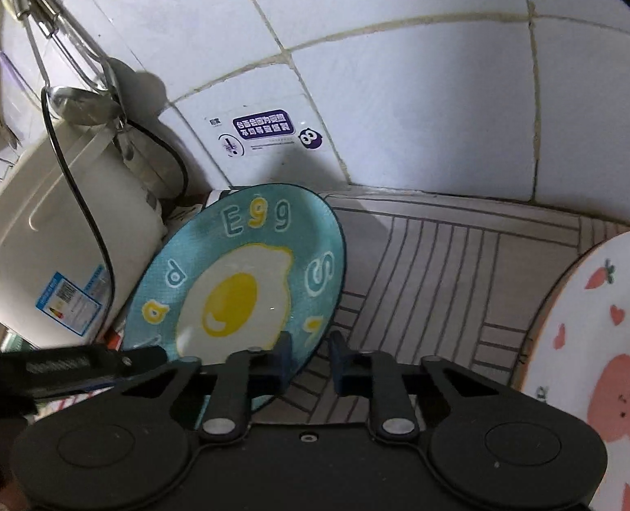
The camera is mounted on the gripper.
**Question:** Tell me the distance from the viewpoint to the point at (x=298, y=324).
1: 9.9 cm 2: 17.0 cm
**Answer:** 2

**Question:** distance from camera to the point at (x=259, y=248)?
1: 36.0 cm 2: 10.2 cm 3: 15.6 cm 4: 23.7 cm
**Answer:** 4

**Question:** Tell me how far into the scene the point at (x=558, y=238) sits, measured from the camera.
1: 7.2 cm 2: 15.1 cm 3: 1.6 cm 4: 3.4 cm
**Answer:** 2

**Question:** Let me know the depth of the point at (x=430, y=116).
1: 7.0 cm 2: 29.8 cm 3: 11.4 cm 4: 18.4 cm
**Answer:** 4

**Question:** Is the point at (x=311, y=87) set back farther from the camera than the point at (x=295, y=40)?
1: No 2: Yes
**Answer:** 2

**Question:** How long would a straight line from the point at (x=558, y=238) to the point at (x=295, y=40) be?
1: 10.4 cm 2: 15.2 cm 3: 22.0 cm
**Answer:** 3

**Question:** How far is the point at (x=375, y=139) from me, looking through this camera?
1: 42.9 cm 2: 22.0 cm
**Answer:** 2

